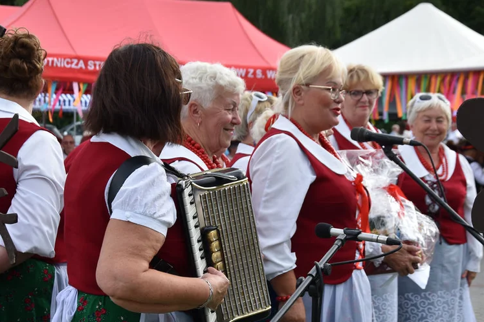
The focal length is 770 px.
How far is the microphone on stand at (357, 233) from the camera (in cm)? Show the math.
Edge pixels: (314, 231), (400, 241)
True size ~ 30.0 cm
Apparent size = sqrt((400 - 314)**2 + (241 - 231)**2) = 87 px
Depth = focal length * true size / apparent size = 770 * 30.0 / 87 = 265.5 cm
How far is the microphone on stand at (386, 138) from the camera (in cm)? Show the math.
Edge pixels: (352, 129), (422, 145)
True size ~ 28.2 cm
Apparent size = sqrt((422 - 352)**2 + (145 - 129)**2) = 72 px
Depth = focal length * true size / apparent size = 770 * 28.2 / 72 = 301.6 cm
